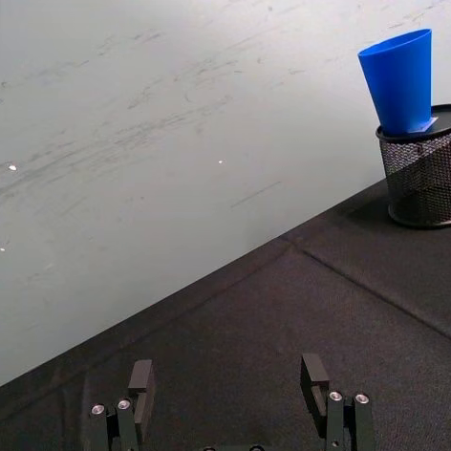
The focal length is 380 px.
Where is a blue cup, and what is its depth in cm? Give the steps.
Location: (399, 79)
Edge pixels: (395, 36), (395, 135)
Apparent size = 135 - 36 = 99 px
Real size: about 9.5 cm
Depth = focal length * real size / apparent size = 380 * 9.5 / 99 = 36.5 cm
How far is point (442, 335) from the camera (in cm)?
26.3
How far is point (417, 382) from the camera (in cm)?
24.1
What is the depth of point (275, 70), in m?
0.672
